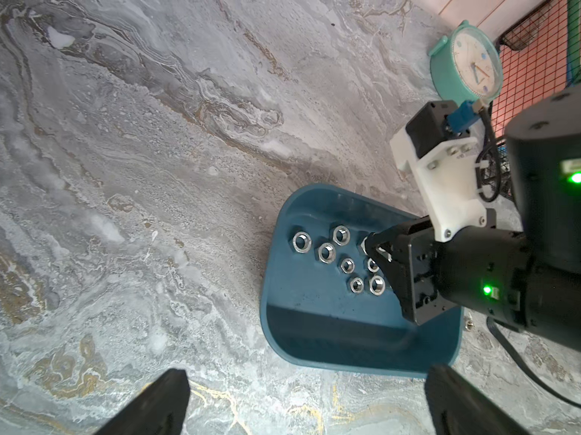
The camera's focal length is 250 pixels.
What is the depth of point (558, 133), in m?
0.095
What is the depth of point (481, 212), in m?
0.194
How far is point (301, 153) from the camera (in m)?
0.321
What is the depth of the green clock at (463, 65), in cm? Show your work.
Actual size ≈ 12.3 cm
Opposite edges: (443, 36), (489, 102)
Size in pixels = √((489 − 443)² + (102 − 36)²) = 80 px
Depth = focal length × actual size / size in pixels = 250 × 12.3 / 80 = 38.4 cm
